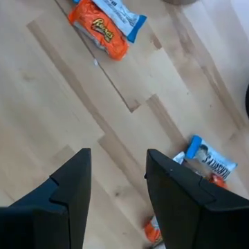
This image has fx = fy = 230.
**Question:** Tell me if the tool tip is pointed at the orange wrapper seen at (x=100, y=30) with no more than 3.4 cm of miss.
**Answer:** No.

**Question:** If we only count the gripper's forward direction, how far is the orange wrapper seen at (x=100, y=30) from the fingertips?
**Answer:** 7.1 in forward.

